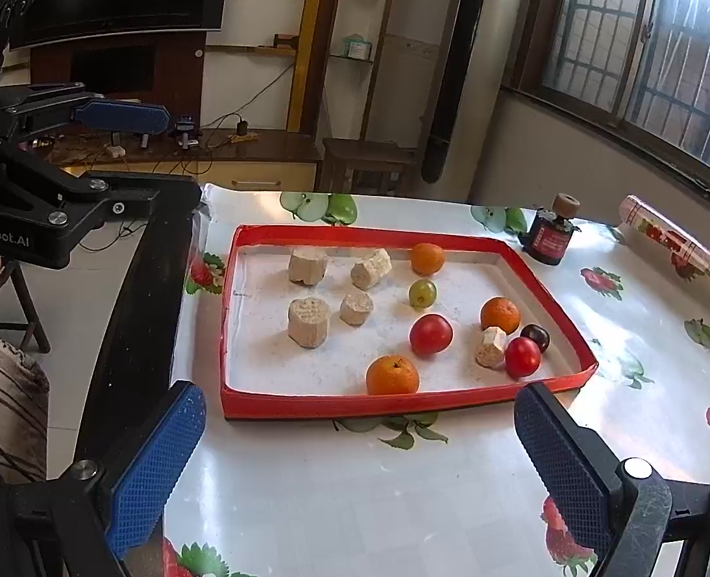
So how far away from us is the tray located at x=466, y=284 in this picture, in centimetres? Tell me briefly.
The tray located at x=466, y=284 sits 41 centimetres from the camera.
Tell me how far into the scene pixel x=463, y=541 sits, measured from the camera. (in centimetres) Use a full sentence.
From where the picture was taken, pixel x=463, y=541 is about 19 centimetres away.
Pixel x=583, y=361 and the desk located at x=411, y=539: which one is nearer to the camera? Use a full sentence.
Pixel x=583, y=361 and the desk located at x=411, y=539 differ in depth, and the closer of them is the desk located at x=411, y=539.
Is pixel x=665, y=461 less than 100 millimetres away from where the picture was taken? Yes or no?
No
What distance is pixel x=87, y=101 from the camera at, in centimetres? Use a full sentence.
Relative to the camera, pixel x=87, y=101 sits at a depth of 17 centimetres.
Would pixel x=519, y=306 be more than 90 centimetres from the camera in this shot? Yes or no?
No
